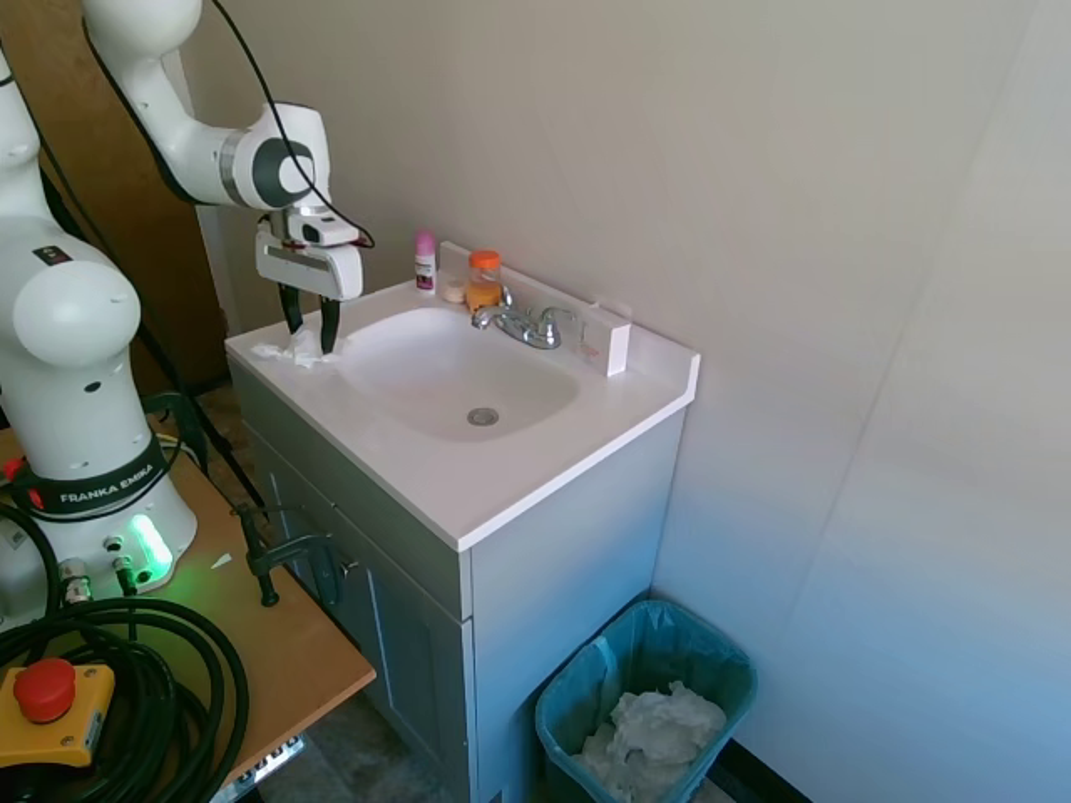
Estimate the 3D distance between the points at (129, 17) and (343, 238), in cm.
34.8
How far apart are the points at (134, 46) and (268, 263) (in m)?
0.382
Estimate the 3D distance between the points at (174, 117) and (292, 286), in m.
0.282
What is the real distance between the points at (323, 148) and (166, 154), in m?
0.195
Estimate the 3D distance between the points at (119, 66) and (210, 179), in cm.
14.9
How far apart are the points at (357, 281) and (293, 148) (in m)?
0.194
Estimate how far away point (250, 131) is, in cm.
81.6
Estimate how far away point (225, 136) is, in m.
0.811
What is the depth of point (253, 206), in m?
0.837
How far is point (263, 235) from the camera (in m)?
0.987
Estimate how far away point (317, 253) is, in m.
0.922
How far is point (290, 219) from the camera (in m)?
0.908
